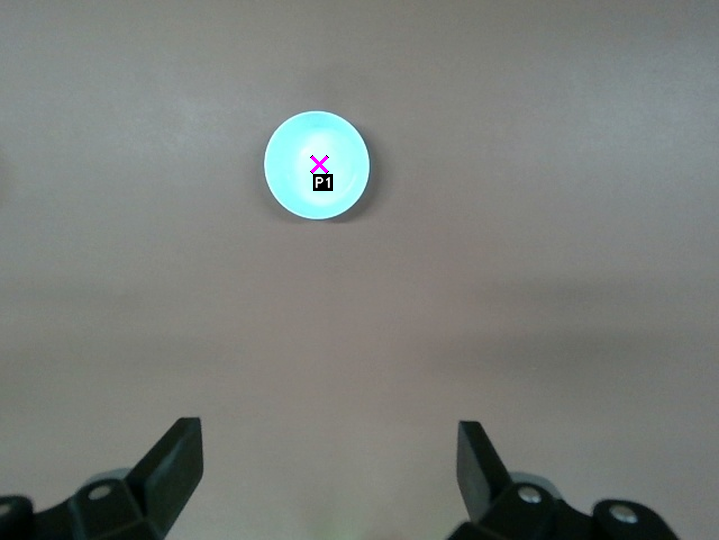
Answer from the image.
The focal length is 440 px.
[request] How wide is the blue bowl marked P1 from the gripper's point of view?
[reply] 0.122 m.
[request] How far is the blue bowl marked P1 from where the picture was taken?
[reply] 0.527 m.
